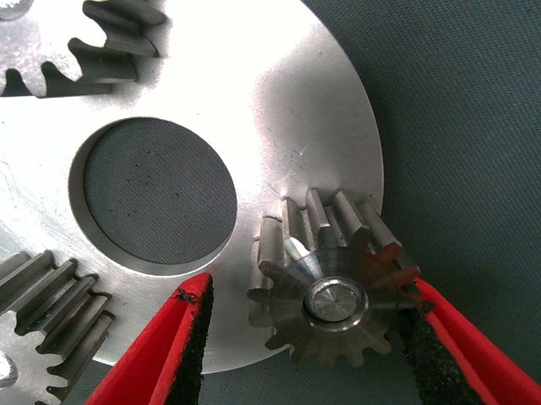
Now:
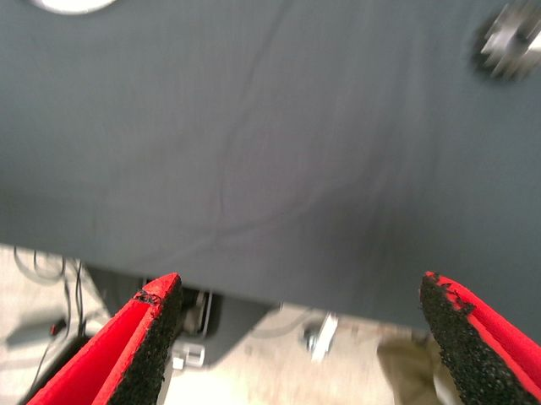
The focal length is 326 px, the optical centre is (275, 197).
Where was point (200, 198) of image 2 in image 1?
out of view
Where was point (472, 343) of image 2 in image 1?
on the gripper
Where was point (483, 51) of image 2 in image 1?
out of view
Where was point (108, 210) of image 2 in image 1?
out of view
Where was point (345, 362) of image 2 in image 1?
out of view
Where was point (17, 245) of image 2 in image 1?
out of view
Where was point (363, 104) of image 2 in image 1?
out of view
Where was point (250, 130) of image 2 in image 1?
out of view
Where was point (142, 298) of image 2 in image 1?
on the gripper
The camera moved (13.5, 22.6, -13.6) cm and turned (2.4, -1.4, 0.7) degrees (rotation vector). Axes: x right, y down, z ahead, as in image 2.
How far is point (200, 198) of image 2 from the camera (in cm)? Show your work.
In image 1: out of view, so can't triangulate
Depth ≈ 29.0 cm
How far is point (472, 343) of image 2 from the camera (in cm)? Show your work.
In image 1: it moves with the camera, so can't triangulate
Depth ≈ 7.4 cm
